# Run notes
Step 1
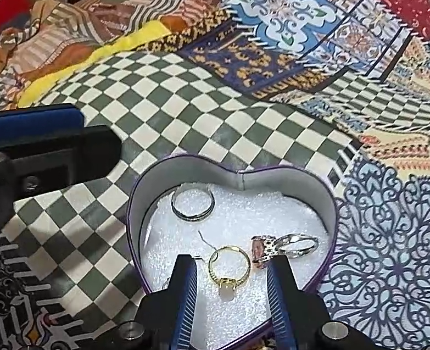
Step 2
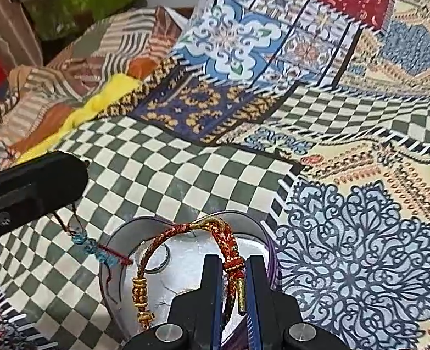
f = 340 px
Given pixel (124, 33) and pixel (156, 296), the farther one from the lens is pixel (124, 33).
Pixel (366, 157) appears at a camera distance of 22.3 cm.
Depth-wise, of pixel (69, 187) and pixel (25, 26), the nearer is pixel (69, 187).
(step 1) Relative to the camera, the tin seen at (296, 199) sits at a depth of 16.6 cm.
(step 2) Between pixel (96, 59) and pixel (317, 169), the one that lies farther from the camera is pixel (96, 59).
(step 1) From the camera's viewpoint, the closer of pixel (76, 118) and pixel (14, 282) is pixel (76, 118).
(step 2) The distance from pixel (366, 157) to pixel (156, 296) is 16.6 cm.
